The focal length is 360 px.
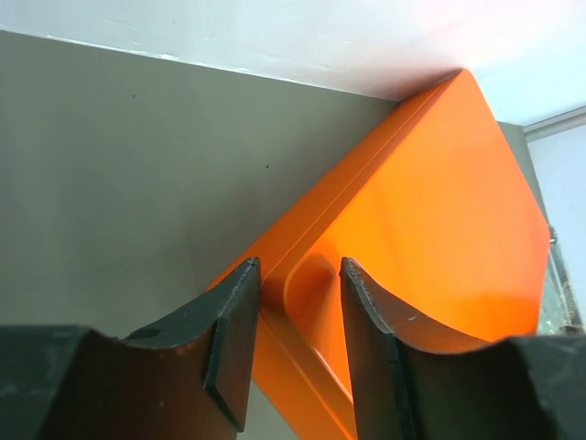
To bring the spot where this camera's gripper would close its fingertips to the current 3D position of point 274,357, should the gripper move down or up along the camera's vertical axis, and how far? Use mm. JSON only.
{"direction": "down", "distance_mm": 40}

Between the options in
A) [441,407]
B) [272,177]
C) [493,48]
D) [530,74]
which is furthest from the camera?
[530,74]

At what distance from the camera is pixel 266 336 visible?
0.147 meters

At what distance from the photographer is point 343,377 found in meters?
0.137

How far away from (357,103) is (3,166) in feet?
0.843

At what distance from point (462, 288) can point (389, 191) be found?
0.085 metres

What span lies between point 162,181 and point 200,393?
13.6 centimetres

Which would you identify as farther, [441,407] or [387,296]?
[387,296]

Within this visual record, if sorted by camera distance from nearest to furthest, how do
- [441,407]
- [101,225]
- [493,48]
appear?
[441,407] → [101,225] → [493,48]

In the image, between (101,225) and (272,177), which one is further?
(272,177)

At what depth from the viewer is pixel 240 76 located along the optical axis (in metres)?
0.229

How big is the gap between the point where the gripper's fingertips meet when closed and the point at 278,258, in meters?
0.011

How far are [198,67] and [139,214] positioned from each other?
97mm

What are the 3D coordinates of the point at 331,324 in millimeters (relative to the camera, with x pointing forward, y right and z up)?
(142, 14, -41)

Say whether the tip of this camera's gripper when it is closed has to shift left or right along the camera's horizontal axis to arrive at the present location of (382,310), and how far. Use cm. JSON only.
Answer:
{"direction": "right", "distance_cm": 2.0}

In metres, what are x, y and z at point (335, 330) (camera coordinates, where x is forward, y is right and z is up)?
(0.143, 0.015, -0.044)

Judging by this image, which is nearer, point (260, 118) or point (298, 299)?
point (298, 299)

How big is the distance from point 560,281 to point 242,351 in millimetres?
713

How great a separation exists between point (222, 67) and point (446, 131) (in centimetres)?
16.5

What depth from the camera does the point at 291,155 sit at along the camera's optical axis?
24.5 cm

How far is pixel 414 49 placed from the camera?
0.860 feet

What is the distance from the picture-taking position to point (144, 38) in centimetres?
17.4

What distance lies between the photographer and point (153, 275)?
0.168 metres

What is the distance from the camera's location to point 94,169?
15.9 cm

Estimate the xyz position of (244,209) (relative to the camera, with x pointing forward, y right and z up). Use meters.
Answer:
(0.210, -0.031, 0.007)

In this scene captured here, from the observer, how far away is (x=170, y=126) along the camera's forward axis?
0.188 m

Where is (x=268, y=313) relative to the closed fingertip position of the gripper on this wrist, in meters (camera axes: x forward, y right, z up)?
(-0.013, -0.012, -0.016)
